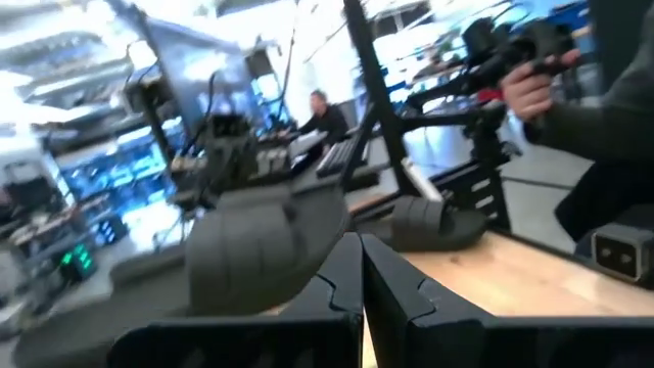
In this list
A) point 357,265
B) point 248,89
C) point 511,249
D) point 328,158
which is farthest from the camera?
point 248,89

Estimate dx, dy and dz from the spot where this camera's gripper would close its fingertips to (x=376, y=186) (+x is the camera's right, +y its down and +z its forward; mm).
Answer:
(122, -21, 830)

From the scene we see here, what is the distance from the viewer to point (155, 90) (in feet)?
3.689

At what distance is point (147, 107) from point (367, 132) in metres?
0.819

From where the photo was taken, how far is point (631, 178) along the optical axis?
2.482 ft

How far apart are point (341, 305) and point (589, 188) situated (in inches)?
39.00

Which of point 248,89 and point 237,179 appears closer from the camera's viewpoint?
point 237,179

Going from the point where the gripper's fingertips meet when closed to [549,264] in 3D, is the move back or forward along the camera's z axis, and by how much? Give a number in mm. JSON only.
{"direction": "forward", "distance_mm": 296}

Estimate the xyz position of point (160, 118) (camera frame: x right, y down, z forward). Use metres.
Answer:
(-0.581, -0.238, 1.131)

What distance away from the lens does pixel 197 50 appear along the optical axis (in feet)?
3.786

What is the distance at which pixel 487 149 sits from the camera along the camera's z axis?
0.803m

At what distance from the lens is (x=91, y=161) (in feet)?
15.059

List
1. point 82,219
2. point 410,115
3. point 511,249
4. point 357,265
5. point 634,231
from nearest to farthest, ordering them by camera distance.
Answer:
point 357,265 → point 634,231 → point 511,249 → point 410,115 → point 82,219

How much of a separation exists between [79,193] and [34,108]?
4.104ft

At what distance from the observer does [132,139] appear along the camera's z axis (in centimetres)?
469.4

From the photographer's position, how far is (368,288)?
3.46 inches

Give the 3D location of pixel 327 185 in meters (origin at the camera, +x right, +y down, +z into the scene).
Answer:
(-0.007, -0.005, 0.929)

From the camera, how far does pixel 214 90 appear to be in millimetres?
1205

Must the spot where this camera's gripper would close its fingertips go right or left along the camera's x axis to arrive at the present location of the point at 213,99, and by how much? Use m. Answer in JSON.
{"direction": "left", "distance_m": 0.429}

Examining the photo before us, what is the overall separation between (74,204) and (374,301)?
18.849 feet

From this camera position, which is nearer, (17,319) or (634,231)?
(634,231)

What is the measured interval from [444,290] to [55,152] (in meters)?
5.869

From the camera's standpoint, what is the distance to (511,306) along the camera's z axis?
1.188 feet

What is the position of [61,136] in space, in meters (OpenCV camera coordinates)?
(-3.705, -0.702, 4.520)

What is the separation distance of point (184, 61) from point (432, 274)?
1.004m

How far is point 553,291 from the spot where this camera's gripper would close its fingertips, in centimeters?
35.9
